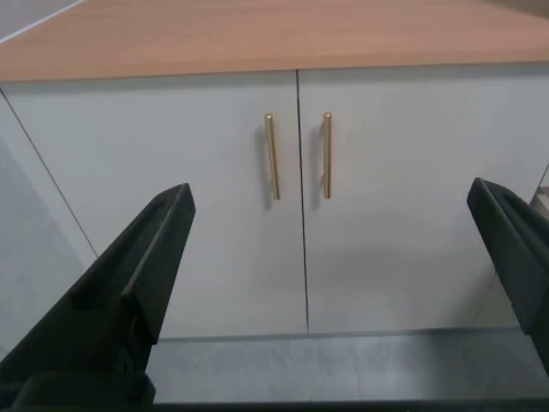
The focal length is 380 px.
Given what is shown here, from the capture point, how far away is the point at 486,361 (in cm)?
88.9

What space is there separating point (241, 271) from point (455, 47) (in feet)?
1.716

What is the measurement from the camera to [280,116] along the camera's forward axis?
51.1 cm

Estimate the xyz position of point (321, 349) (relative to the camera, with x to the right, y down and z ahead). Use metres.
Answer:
(0.126, 0.377, 0.961)

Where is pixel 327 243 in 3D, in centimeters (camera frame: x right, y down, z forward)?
(9.9, 6.8, 68.0)

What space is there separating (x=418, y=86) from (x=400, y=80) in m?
0.026

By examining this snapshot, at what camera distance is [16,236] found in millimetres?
577

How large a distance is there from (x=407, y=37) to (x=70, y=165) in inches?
20.35

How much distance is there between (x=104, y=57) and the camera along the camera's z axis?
46.7 centimetres

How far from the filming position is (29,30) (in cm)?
58.5

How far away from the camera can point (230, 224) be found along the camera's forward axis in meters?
0.650

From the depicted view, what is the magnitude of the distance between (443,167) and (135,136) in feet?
1.510

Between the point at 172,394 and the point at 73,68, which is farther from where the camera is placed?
the point at 172,394

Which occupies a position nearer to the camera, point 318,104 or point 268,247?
point 318,104

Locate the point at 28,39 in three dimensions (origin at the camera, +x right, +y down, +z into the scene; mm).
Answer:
(-341, -231, 543)

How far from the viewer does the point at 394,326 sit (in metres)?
0.865

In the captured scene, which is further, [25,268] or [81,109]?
[25,268]

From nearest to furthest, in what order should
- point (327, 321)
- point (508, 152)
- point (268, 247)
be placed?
point (508, 152) → point (268, 247) → point (327, 321)

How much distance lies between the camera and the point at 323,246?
2.246 feet

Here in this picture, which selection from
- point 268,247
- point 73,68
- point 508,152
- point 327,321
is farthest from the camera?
point 327,321

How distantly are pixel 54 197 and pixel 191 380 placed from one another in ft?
1.852

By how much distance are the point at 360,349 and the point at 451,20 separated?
0.776 metres

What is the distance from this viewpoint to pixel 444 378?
87.1 cm
